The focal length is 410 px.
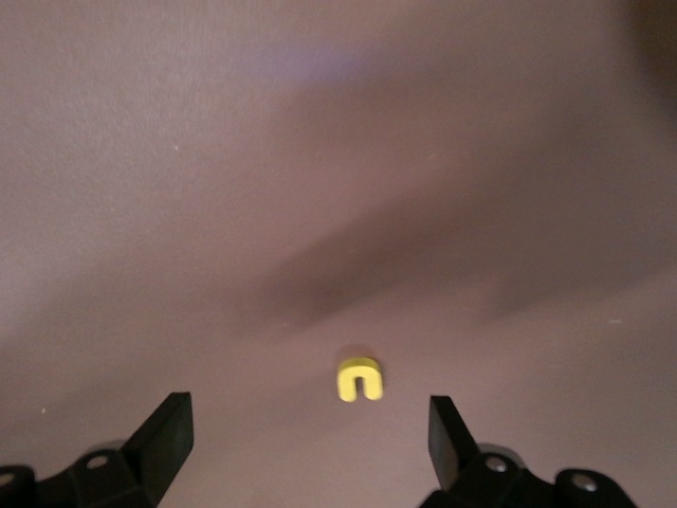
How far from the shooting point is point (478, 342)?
220mm

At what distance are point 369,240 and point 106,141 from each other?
12.6cm

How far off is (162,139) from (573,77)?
17.7cm

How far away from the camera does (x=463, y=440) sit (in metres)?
0.117

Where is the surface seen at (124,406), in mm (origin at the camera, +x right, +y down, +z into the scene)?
(-127, 89, 238)

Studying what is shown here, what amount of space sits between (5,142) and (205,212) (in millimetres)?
91

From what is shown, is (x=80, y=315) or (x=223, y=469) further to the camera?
(x=223, y=469)

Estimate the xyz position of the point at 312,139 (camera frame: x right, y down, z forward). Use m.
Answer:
(-0.012, -0.051, 0.179)

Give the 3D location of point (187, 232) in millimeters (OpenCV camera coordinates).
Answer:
(-73, -11, 196)

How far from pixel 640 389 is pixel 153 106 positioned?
0.967 feet

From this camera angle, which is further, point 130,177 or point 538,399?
point 538,399

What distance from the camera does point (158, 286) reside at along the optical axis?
20.7 centimetres

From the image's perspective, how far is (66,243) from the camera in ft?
0.651

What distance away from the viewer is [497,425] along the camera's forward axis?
24.4 cm

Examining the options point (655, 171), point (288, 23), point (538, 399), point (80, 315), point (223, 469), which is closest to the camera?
point (288, 23)

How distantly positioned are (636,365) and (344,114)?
0.690ft

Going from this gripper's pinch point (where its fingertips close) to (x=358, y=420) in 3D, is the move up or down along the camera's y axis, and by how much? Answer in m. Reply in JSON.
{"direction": "down", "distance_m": 0.038}

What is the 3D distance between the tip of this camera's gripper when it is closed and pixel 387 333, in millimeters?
67

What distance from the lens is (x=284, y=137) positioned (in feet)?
0.585

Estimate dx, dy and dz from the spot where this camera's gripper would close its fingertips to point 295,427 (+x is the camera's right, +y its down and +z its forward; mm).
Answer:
(-16, 43, 80)

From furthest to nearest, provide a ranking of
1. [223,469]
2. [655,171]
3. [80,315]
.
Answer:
[223,469]
[80,315]
[655,171]

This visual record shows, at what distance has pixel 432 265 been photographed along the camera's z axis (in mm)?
202

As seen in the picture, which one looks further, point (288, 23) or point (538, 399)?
point (538, 399)

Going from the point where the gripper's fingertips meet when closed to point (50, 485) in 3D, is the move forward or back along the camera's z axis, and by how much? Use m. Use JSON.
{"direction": "back", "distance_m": 0.060}

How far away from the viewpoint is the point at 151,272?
0.204 m

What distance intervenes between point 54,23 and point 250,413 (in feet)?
0.688

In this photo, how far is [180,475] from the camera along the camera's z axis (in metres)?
0.260
